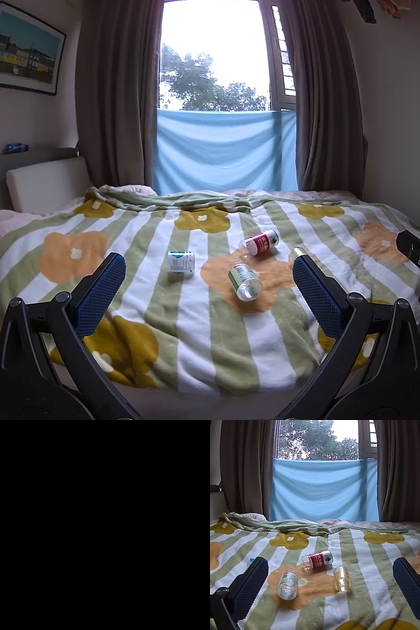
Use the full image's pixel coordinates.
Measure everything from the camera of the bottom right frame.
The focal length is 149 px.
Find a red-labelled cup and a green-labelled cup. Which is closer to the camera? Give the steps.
Red-labelled cup: at (319, 560), depth ≈ 55.8 cm
Green-labelled cup: at (287, 585), depth ≈ 37.0 cm
Compare the depths: 37.0 < 55.8
Closer: green-labelled cup
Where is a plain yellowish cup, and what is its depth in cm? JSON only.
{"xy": [341, 578], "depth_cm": 44.8}
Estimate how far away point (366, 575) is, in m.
0.496
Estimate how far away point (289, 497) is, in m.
1.343
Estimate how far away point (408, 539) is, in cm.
70.0
